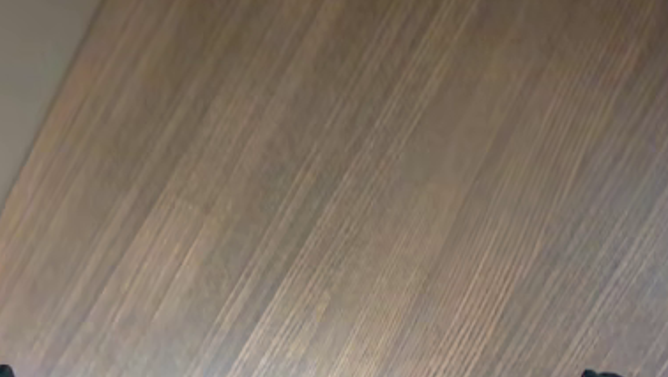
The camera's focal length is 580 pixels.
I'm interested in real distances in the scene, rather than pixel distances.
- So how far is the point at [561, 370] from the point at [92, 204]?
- 354 mm
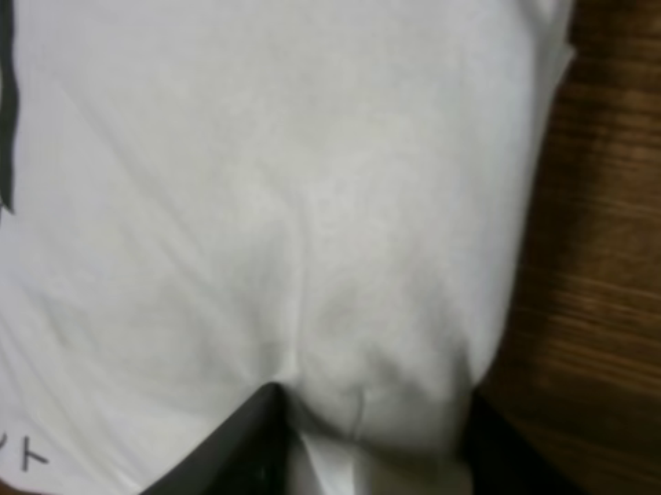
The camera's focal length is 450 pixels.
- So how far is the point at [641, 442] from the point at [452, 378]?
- 42 mm
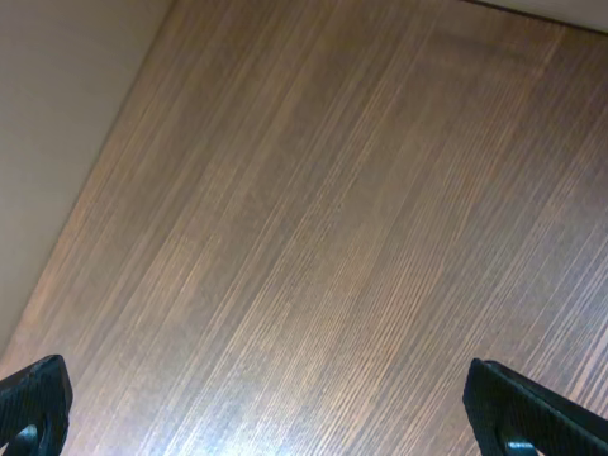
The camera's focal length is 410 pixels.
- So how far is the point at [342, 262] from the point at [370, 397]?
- 118 mm
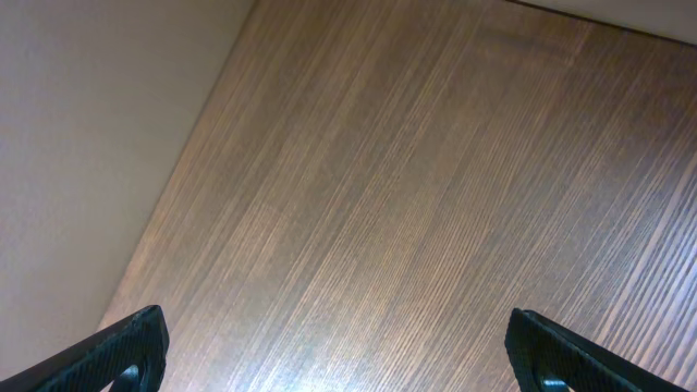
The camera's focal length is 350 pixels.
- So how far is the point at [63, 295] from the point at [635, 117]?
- 639 mm
